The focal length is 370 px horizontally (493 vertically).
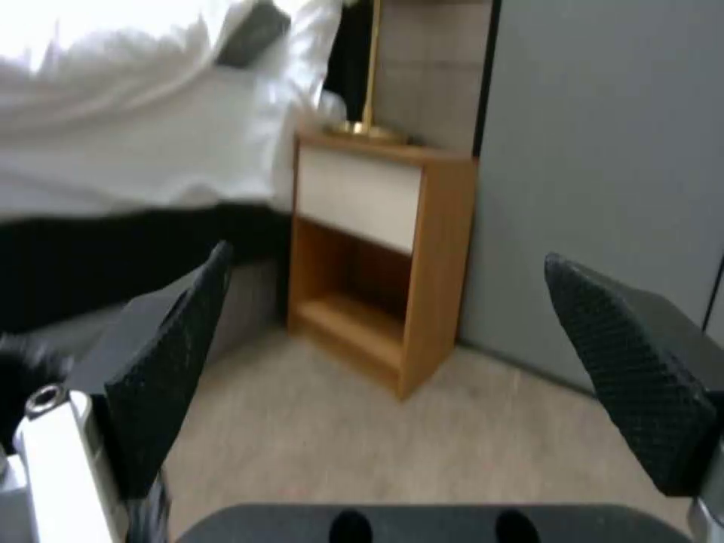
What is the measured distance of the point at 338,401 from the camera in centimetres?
81.0

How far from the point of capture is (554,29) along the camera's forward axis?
0.875m

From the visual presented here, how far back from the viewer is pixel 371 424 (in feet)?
2.494

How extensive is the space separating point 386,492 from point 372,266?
2.088 feet

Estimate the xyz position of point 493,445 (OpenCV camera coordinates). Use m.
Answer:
(0.268, 0.270, 0.752)

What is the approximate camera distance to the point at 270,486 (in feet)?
1.937

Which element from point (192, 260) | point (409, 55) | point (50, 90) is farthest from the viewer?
point (409, 55)

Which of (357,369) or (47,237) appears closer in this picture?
(47,237)

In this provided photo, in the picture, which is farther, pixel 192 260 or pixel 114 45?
pixel 192 260

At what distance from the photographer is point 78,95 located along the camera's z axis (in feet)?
1.635

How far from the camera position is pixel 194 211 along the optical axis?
741 mm

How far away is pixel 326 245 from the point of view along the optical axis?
43.30 inches

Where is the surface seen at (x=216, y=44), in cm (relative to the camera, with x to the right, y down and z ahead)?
(-27.9, -32.1, 68.8)

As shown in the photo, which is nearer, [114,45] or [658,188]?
[114,45]

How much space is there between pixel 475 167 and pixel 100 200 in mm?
802

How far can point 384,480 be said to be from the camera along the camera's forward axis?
63.4 cm

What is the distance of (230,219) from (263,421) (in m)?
0.342

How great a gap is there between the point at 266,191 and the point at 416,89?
0.496 metres

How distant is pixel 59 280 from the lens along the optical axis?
561 millimetres

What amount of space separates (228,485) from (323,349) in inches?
16.84

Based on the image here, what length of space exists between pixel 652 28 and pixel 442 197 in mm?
536

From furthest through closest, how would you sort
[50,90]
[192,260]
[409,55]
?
[409,55] > [192,260] > [50,90]

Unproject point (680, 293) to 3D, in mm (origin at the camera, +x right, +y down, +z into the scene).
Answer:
(728, 40, 832)
